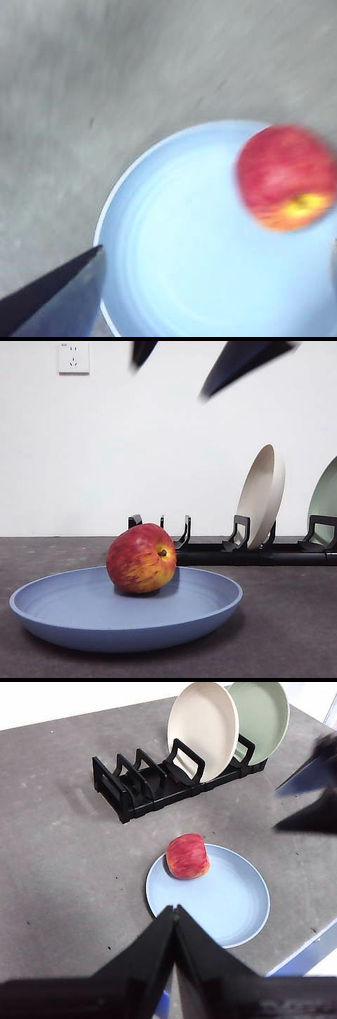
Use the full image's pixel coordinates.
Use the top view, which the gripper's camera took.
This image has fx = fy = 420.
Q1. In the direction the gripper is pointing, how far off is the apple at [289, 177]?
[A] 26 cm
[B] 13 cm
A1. [B] 13 cm

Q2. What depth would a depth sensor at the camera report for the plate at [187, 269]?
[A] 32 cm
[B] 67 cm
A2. [A] 32 cm

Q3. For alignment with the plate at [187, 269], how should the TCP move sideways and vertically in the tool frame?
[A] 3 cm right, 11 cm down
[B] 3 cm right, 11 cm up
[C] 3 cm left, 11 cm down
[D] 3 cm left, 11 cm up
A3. [C] 3 cm left, 11 cm down

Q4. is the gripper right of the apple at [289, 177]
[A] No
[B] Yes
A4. [A] No

